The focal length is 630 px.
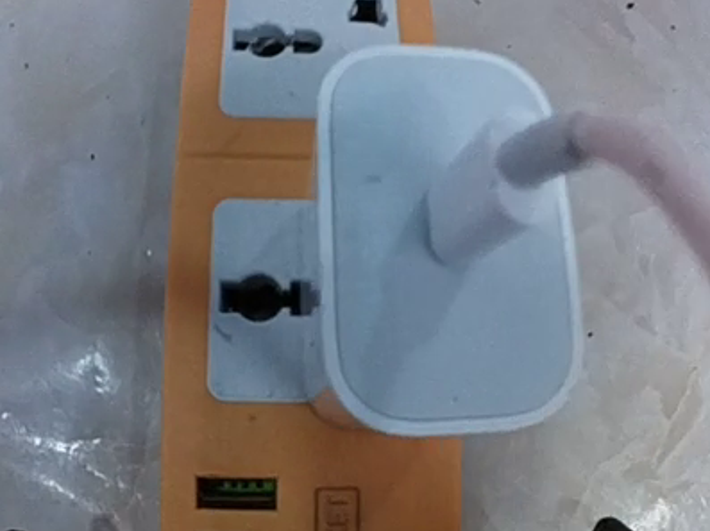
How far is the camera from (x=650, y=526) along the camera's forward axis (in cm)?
13.0

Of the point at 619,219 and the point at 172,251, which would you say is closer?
the point at 172,251

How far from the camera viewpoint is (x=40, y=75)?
0.139 m

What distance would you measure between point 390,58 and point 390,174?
0.014 meters

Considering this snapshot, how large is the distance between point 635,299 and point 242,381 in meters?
0.097

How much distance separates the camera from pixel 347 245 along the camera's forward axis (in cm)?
6.2

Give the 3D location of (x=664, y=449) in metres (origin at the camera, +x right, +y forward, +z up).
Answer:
(0.074, 0.135, -0.044)

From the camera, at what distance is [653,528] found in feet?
0.427

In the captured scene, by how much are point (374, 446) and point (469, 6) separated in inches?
4.64

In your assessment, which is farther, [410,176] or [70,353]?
[70,353]

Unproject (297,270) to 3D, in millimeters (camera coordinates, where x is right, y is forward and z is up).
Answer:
(-9, 104, -1)

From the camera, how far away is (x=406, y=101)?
0.219ft

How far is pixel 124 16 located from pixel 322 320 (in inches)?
4.85

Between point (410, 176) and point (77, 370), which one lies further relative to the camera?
point (77, 370)

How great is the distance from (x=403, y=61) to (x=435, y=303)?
2.7 cm

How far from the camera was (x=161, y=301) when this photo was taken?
130mm

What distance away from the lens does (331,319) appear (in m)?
0.060

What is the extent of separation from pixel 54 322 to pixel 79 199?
29 millimetres

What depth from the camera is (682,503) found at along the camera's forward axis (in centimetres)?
13.2

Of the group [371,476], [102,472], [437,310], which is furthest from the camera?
[102,472]

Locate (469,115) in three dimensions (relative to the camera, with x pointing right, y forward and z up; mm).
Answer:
(13, 67, 16)

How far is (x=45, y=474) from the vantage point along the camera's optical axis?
0.118 metres

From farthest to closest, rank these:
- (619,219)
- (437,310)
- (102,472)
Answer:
(619,219)
(102,472)
(437,310)
